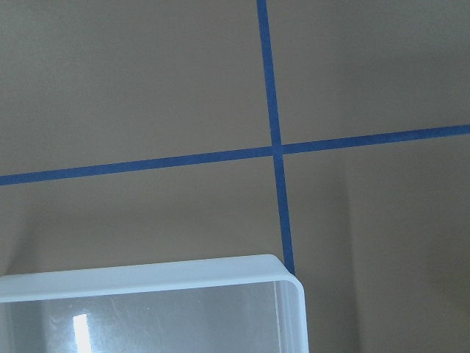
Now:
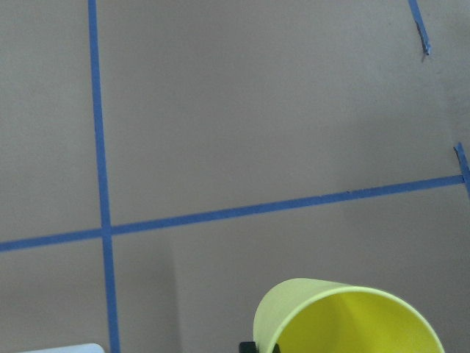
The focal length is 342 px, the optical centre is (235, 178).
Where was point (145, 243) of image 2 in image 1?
[317, 163]
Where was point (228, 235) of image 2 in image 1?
[403, 159]
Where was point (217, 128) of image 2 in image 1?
[397, 39]
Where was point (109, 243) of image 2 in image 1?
[281, 162]
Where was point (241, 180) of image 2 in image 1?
[422, 100]
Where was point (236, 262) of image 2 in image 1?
[410, 186]
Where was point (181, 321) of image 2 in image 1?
[353, 239]
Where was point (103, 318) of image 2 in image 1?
[278, 232]
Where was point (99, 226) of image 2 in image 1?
[270, 145]
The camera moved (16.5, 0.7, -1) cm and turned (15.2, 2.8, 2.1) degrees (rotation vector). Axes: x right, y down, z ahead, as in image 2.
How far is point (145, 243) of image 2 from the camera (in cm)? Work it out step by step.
Same point in image 1: (317, 163)
Lens distortion: small
Without the rotation = (317, 163) rotated by (-15.2, -2.8, -2.1) degrees = (302, 252)
Disparity in x = 302 − 145 = 157 px
Pixels from centre = 302 − 235 = 67 px
Depth = (focal length × move right − pixels from centre × move ahead) ÷ disparity = (342 × 16.5 − 67 × (-1)) ÷ 157 = (5643 − (-67)) ÷ 157 = 5710 ÷ 157 = 36.4 cm
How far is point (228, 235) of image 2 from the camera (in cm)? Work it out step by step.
Same point in image 1: (403, 159)
Lens distortion: small
Without the rotation = (403, 159) rotated by (-15.2, -2.8, -2.1) degrees = (386, 244)
Disparity in x = 386 − 228 = 158 px
Pixels from centre = 386 − 235 = 151 px
Depth = (focal length × move right − pixels from centre × move ahead) ÷ disparity = (342 × 16.5 − 151 × (-1)) ÷ 158 = (5643 − (-151)) ÷ 158 = 5794 ÷ 158 = 36.7 cm
